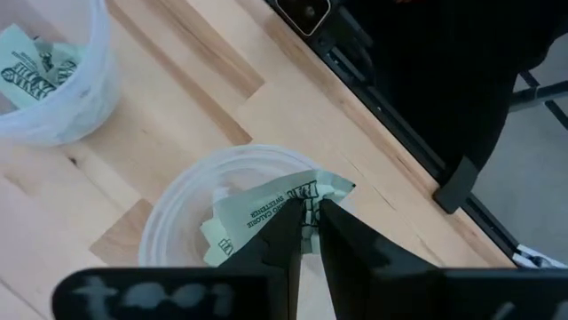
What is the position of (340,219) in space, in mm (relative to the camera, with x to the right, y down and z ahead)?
(16, 17, 86)

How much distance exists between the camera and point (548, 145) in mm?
1378

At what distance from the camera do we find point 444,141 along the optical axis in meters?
0.294

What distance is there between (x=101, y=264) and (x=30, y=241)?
4.4 cm

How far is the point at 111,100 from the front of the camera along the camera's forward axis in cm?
19.5

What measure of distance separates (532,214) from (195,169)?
1615 mm

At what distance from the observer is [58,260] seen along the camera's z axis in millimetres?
183

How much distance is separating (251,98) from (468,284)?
0.715 feet

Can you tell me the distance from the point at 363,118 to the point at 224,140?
12.8 centimetres

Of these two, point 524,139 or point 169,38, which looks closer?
point 169,38

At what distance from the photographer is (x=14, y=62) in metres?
0.169

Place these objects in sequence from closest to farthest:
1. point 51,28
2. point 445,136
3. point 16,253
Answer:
point 16,253 → point 51,28 → point 445,136

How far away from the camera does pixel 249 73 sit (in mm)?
239

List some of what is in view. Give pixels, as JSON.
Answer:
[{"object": "green-and-white packet", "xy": [271, 211]}]

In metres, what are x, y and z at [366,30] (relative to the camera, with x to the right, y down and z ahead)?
(0.065, -0.106, 0.231)

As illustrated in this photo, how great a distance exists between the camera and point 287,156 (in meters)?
0.146

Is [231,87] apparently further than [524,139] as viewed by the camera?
No

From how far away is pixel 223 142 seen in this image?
0.224 metres
